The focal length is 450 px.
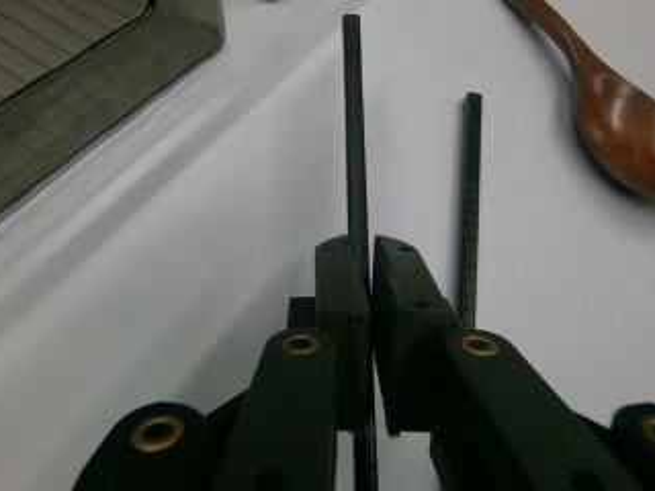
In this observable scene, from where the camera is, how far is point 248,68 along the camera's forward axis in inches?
7.23

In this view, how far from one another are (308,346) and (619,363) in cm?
11.9

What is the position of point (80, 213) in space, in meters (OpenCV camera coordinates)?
(-0.082, -0.011, 0.146)

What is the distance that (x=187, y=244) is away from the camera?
0.472 feet

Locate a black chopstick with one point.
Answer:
(355, 154)

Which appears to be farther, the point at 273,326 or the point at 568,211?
the point at 568,211

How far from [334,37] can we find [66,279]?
0.146 meters

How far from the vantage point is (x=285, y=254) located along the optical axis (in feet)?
0.476

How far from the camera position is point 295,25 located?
19.8 cm

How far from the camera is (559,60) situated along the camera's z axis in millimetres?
202

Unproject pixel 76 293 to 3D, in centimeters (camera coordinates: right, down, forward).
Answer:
(-7.6, 1.5, 13.4)

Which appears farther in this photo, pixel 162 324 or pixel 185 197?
pixel 185 197

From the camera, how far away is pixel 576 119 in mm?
173

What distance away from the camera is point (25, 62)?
171 mm

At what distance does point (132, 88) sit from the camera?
157 mm

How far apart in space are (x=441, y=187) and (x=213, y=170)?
0.082 m

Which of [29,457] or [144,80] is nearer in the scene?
[29,457]

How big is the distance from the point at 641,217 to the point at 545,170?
0.125 ft
